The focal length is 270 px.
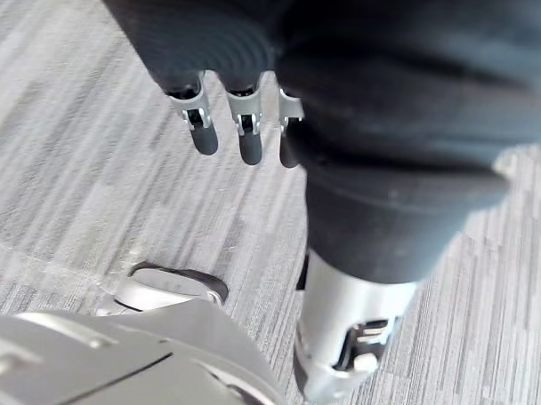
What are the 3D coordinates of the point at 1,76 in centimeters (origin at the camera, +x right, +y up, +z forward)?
(-46.8, 21.9, 48.5)

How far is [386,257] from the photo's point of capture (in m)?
0.071

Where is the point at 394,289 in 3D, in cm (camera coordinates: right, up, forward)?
(3.7, -2.6, 7.9)

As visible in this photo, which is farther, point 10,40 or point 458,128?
point 10,40

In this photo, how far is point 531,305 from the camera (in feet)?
3.273

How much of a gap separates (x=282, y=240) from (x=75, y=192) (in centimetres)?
41.4

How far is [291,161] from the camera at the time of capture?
0.478 ft

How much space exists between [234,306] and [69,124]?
1.532ft

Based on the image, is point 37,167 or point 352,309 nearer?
point 352,309

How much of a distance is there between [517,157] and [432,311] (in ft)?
2.717

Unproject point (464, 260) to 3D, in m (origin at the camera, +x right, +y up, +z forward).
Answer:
(0.654, -0.195, 0.873)

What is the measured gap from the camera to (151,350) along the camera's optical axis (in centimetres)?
17.0

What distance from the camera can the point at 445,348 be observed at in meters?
0.778

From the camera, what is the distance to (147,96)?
0.569 metres

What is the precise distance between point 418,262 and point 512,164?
1403 millimetres

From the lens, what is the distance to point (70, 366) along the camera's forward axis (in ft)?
0.406

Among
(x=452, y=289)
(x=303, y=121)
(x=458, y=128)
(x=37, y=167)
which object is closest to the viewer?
(x=458, y=128)

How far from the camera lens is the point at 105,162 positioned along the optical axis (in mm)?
522

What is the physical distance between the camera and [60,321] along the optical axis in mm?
157

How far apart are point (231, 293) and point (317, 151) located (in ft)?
1.813

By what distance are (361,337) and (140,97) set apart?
0.598 metres

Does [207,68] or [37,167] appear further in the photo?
[37,167]

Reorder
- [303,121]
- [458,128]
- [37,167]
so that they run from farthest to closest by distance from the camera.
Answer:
[37,167] → [303,121] → [458,128]
